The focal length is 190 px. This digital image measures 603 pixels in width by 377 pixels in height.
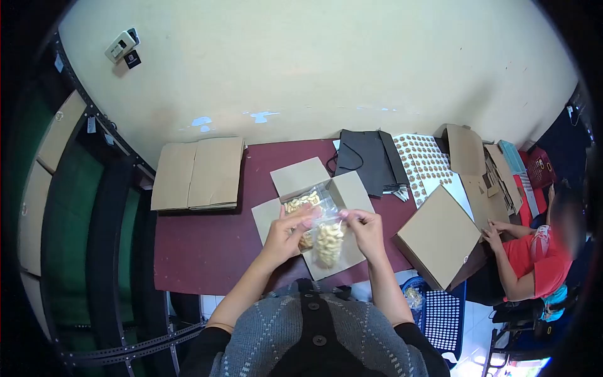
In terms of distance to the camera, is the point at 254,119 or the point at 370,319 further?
the point at 254,119

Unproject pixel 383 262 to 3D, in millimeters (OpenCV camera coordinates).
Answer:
(161, 146, 350)

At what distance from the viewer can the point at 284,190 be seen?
2.117 feet

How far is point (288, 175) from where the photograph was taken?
669 mm

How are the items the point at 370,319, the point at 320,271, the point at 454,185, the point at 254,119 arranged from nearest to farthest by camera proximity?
the point at 370,319
the point at 320,271
the point at 254,119
the point at 454,185

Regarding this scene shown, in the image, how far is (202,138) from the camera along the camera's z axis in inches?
28.45

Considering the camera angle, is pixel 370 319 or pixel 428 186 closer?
pixel 370 319

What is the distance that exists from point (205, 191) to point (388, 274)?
61.5cm

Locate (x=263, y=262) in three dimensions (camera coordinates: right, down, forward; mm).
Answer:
(-79, 136, 347)

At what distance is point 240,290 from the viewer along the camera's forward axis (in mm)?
340

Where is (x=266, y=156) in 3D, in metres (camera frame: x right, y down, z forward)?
(-0.171, -0.155, 0.837)

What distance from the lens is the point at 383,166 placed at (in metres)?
0.785

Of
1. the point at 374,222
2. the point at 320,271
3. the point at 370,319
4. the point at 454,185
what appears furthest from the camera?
the point at 454,185

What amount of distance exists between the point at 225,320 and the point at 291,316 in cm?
17.7

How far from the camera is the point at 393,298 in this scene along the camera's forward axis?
1.117 feet

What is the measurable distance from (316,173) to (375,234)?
0.374 meters

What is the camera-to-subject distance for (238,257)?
2.124 ft

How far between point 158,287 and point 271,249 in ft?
2.140

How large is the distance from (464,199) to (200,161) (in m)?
1.278

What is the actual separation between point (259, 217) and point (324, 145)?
46.6 cm

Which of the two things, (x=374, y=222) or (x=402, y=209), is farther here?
(x=402, y=209)

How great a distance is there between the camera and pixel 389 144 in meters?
0.836

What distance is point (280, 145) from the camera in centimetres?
87.7
